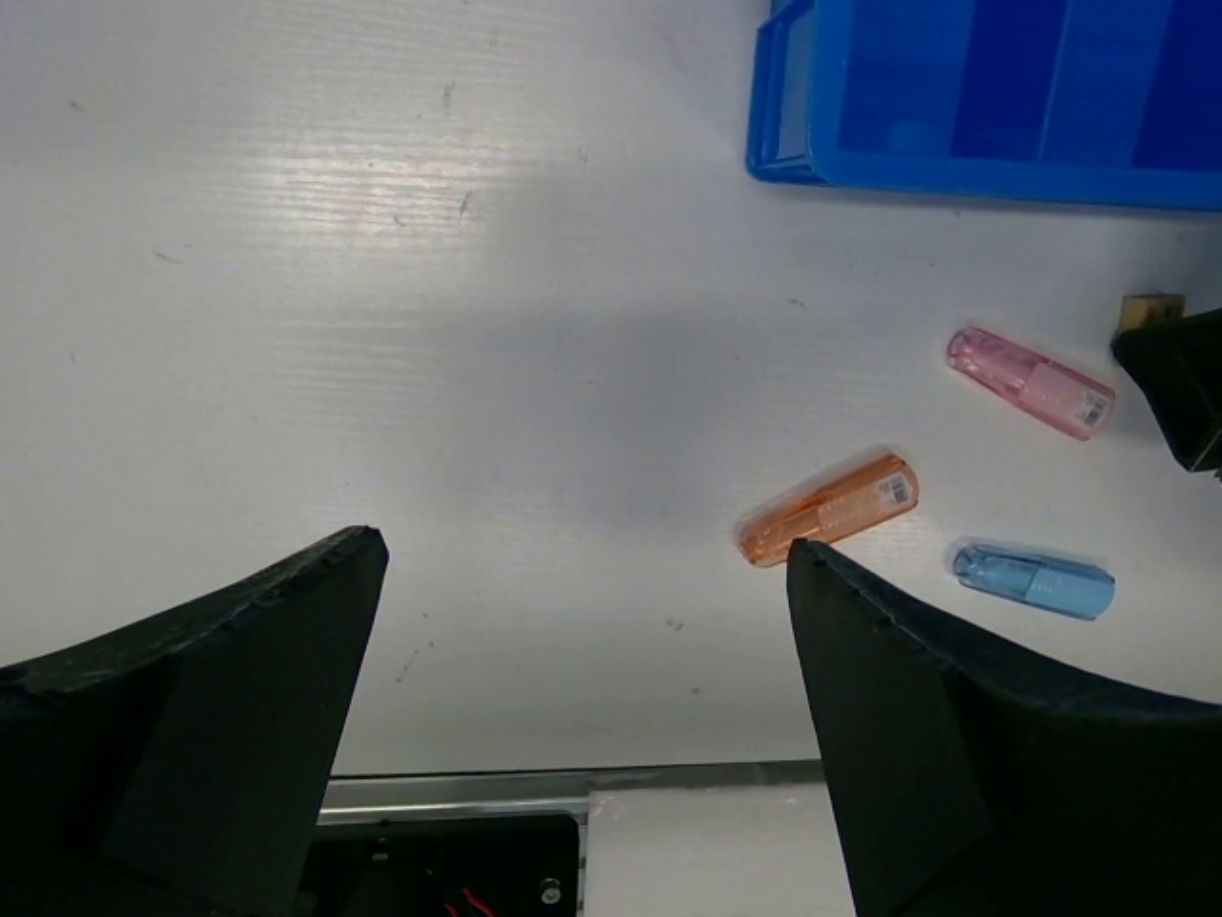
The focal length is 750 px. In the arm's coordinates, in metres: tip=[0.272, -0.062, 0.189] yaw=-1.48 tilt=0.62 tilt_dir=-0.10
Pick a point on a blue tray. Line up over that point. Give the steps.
Blue tray: pixel (1037, 100)
Going straight down, the gripper lands at: (542, 391)
Offset right in the picture: about 0.171 m
Offset up in the picture: about 0.111 m
Picture right, in the arm's axes = (cos(yaw), sin(yaw)) = (cos(-1.48), sin(-1.48)) = (0.091, -0.996)
Picture up, in the arm's axes = (-sin(yaw), cos(yaw)) = (0.996, 0.091)
Move = offset right * picture right + offset up * picture up = 0.171 * (0.091, -0.996) + 0.111 * (0.996, 0.091) = (0.126, -0.160) m
New position = tip + move = (0.272, -0.062) + (0.126, -0.160) = (0.398, -0.222) m
Distance to move = sqrt(0.126^2 + (-0.160)^2) = 0.204 m
Lined up before the move (within 0.02 m)? 0.204 >= 0.02, so no
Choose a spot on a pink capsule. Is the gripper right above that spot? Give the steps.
Pink capsule: pixel (1054, 392)
Going straight down, the gripper lands at: (542, 391)
Offset right in the picture: about 0.230 m
Offset up in the picture: about -0.001 m
Picture right, in the arm's axes = (cos(yaw), sin(yaw)) = (cos(-1.48), sin(-1.48)) = (0.091, -0.996)
Picture up, in the arm's axes = (-sin(yaw), cos(yaw)) = (0.996, 0.091)
Move = offset right * picture right + offset up * picture up = 0.230 * (0.091, -0.996) + (-0.001) * (0.996, 0.091) = (0.020, -0.229) m
New position = tip + move = (0.272, -0.062) + (0.020, -0.229) = (0.292, -0.291) m
Distance to move = sqrt(0.020^2 + (-0.229)^2) = 0.230 m
Lined up (within 0.02 m)? 0.230 >= 0.02, so no
